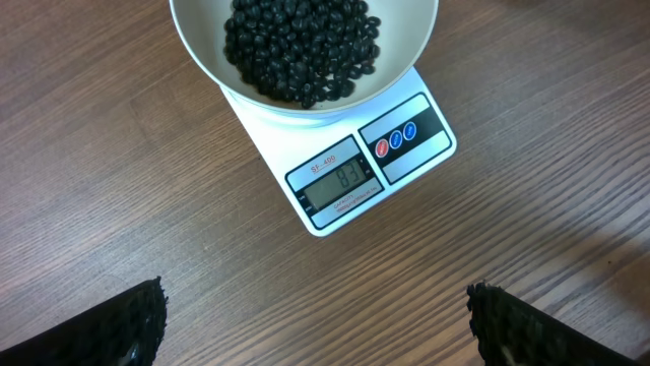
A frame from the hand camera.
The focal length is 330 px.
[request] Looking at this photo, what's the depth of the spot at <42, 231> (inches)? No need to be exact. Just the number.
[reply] 11
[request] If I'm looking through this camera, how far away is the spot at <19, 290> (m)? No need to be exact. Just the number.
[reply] 0.28
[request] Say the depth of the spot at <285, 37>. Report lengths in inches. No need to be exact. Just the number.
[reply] 10
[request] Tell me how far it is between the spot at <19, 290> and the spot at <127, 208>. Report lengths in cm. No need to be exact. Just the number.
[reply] 11
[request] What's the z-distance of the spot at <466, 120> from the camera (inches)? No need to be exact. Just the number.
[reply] 12
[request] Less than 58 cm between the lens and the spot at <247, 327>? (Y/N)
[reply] Y
